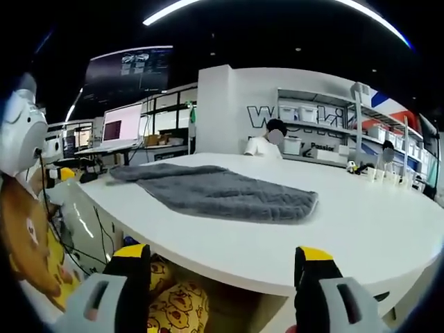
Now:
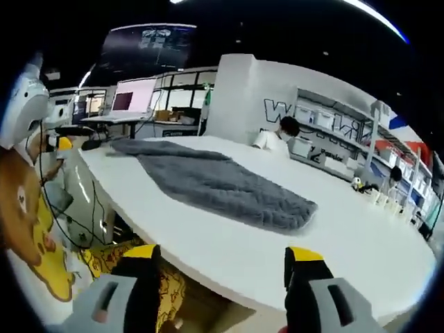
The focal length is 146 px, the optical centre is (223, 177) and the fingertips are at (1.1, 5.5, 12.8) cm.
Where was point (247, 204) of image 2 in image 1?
[253, 205]
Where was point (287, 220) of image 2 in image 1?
[293, 210]
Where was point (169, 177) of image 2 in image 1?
[173, 195]
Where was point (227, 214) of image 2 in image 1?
[236, 217]
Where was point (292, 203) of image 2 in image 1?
[293, 196]
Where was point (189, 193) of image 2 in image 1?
[196, 205]
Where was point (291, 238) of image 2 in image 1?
[299, 227]
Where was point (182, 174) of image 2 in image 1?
[185, 190]
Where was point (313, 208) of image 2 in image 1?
[314, 196]
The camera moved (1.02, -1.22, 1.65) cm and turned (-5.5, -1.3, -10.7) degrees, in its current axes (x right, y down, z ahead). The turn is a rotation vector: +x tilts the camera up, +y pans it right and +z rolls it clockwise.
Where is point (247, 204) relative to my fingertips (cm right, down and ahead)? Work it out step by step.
In image 1: (253, 205)
Lens distortion: small
With the camera's turn undone = (253, 205) rotated by (5.5, 1.3, 10.7) degrees = (252, 196)
Disparity in y = 196 - 204 = -8 px, too small to triangulate
Depth by eye ≈ 27.3 cm
Right of the camera ≈ 4.6 cm
Down from the camera ≈ 5.2 cm
From the fingertips = (right, down, depth) - fingertips = (4.6, 5.2, 27.3) - (1.1, 5.5, 12.8) = (3.5, -0.3, 14.5) cm
Is that point where the fingertips would close? no
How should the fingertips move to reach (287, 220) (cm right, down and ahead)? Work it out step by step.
In image 1: (293, 210)
Lens distortion: too large to triangulate
Depth by eye ≈ 24.0 cm
Right of the camera ≈ 11.6 cm
Down from the camera ≈ 7.9 cm
From the fingertips = (right, down, depth) - fingertips = (11.6, 7.9, 24.0) - (1.1, 5.5, 12.8) = (10.5, 2.4, 11.2) cm
Is that point where the fingertips would close? no
